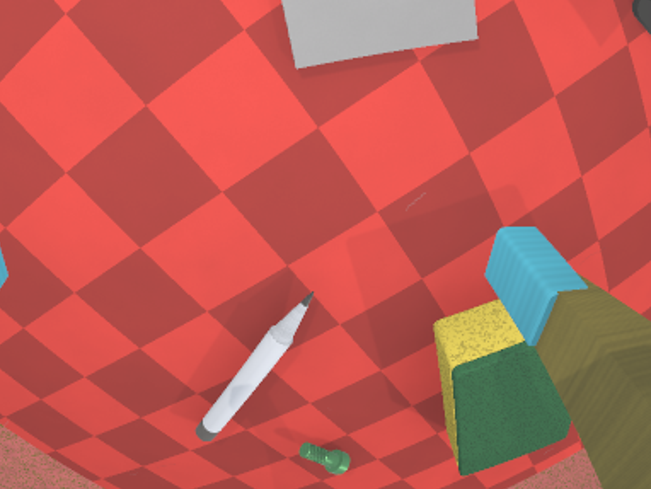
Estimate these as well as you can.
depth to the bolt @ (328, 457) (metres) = 0.28
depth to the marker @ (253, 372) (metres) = 0.22
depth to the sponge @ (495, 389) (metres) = 0.21
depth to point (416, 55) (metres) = 0.16
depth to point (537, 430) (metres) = 0.25
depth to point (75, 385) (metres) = 0.23
